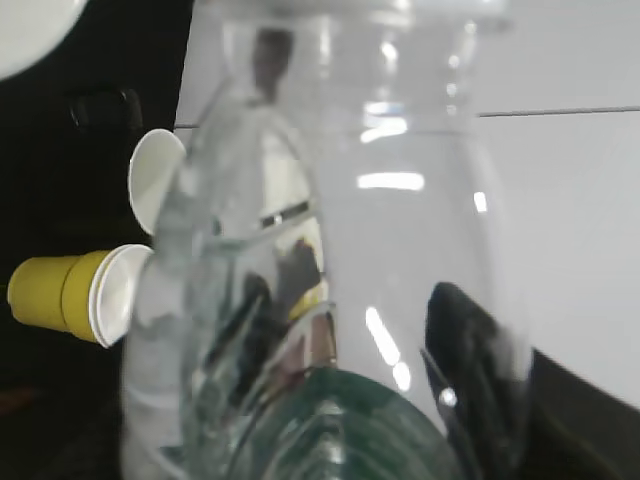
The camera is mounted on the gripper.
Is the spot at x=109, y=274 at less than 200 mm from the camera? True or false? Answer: False.
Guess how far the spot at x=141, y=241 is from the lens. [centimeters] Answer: 34.9 cm.
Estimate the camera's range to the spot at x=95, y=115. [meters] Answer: 0.359 m.
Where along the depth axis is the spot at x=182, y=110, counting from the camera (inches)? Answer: 20.4 in.
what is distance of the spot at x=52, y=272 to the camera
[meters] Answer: 0.324 m.
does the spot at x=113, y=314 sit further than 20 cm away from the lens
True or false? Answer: True.
